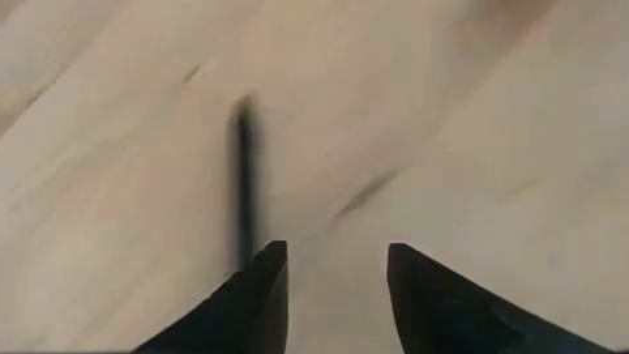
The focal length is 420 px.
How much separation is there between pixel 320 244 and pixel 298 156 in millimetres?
35

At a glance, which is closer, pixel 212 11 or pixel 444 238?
pixel 444 238

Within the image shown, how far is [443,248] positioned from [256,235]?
0.220 ft

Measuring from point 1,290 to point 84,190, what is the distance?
0.052 m

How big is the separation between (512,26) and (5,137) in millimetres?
218

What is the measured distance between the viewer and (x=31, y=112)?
0.188m

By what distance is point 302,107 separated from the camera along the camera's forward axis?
0.552 feet

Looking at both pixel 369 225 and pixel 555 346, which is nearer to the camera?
pixel 555 346

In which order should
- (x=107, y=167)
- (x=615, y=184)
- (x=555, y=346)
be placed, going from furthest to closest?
(x=107, y=167)
(x=615, y=184)
(x=555, y=346)

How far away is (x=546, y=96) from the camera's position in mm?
155

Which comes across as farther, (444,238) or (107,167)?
(107,167)

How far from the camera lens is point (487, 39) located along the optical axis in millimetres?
164

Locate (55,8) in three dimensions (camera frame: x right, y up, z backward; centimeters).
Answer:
(-12.4, 8.1, -20.2)

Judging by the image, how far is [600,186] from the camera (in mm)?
144

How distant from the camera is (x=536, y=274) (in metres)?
0.139

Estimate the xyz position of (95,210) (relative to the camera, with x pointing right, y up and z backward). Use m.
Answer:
(-0.089, -0.014, -0.170)

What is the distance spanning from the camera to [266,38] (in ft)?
0.588

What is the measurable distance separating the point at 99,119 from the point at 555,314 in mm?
189

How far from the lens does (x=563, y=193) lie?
0.145m

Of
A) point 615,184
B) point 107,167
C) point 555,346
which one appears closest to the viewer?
point 555,346

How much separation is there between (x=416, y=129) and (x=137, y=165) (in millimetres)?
112

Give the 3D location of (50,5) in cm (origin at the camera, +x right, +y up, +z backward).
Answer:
(-12.7, 8.2, -20.3)

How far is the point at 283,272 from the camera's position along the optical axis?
0.088 m
